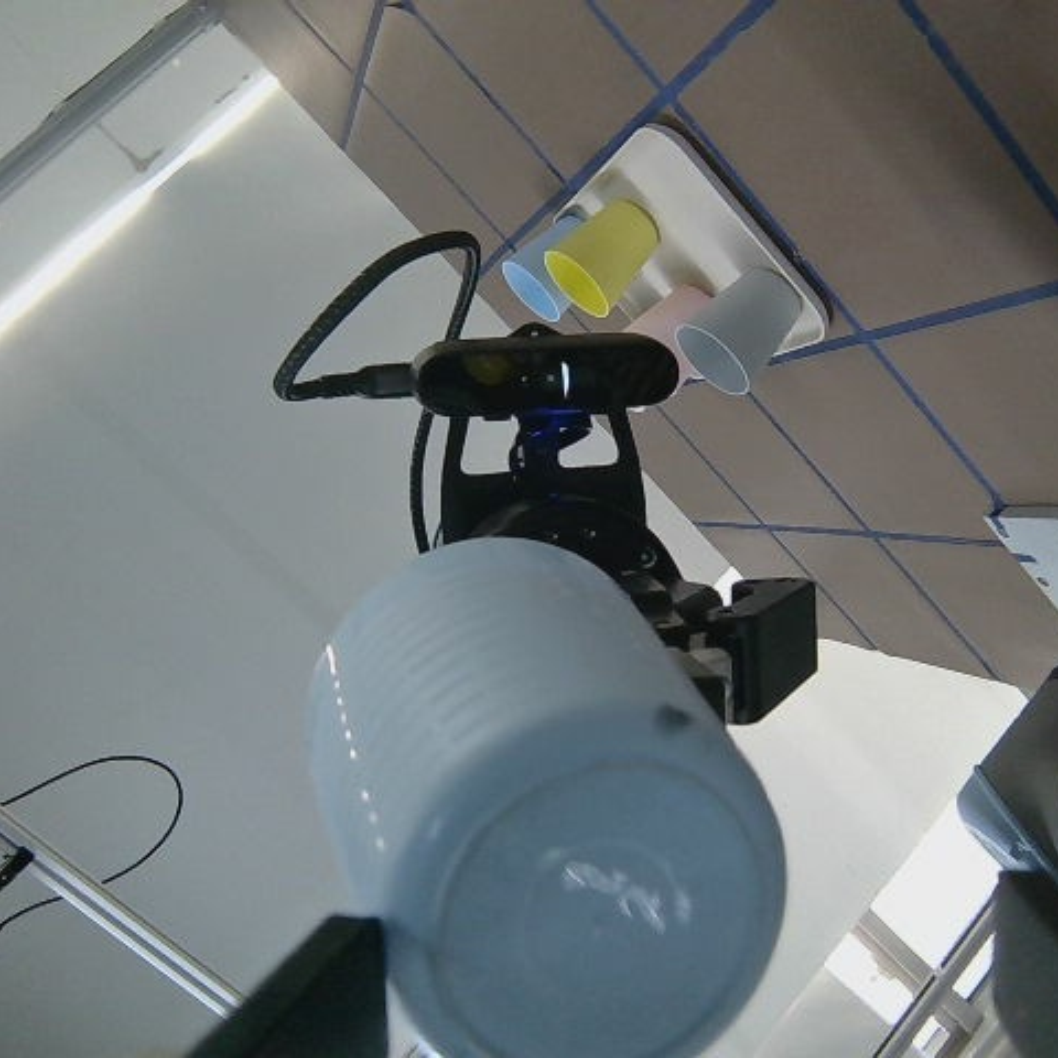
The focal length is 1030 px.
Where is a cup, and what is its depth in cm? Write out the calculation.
Position in the image: (602, 254)
Opposite edges: (566, 292), (647, 211)
Size in the image = √((647 - 566)² + (292 - 211)²) = 115 px
True size ≈ 10.0 cm
Distance = focal length × true size / size in the image = 1030 × 10.0 / 115 = 89.6 cm
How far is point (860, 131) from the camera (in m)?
0.631
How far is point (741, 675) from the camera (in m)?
0.249
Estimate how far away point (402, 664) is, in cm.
16.0
